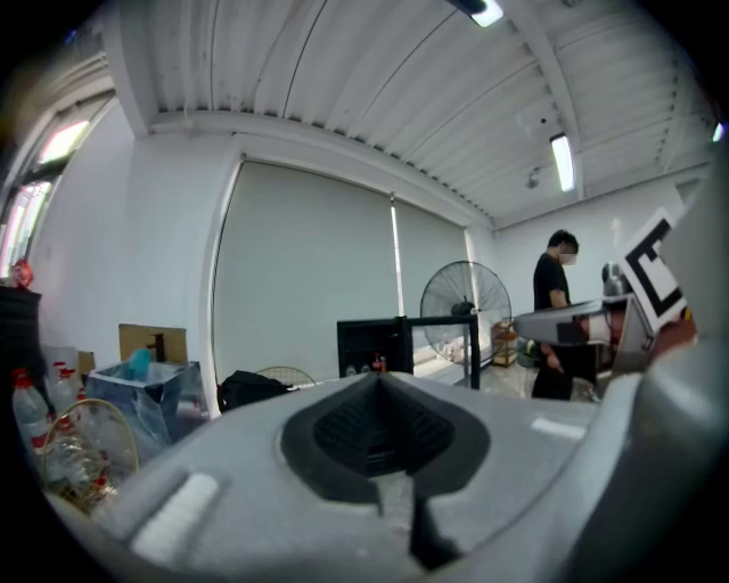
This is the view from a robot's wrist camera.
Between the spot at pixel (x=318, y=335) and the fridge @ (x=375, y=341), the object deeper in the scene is the spot at pixel (x=318, y=335).
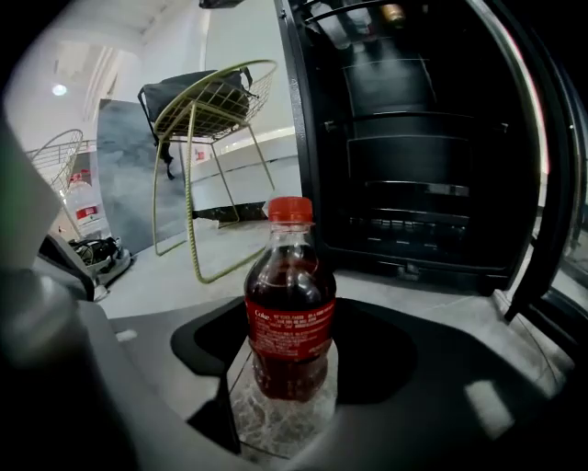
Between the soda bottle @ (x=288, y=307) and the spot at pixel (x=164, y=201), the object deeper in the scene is the spot at pixel (x=164, y=201).
